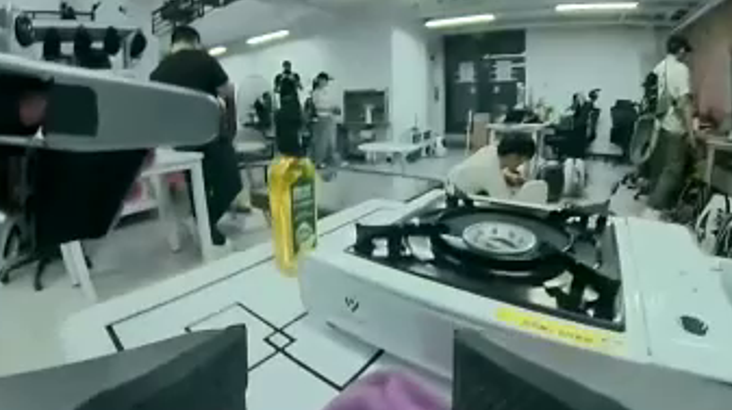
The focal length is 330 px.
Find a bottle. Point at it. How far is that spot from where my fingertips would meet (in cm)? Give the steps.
Where the fingertips would meet: at (321, 322), depth ≈ 10.7 cm
Bottle: at (292, 174), depth ≈ 37.6 cm
Ahead = object depth - fingertip depth = 37.6 - 10.7 = 26.9 cm
Right of the fingertips ≈ -5.1 cm
Down from the fingertips ≈ -4.6 cm
Total distance = √(ahead² + right² + down²) = √(26.9² + (-5.1)² + (-4.6)²) = 27.8 cm
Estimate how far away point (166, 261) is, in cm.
211.6
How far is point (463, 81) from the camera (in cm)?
524.4
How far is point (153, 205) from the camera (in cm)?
298.4
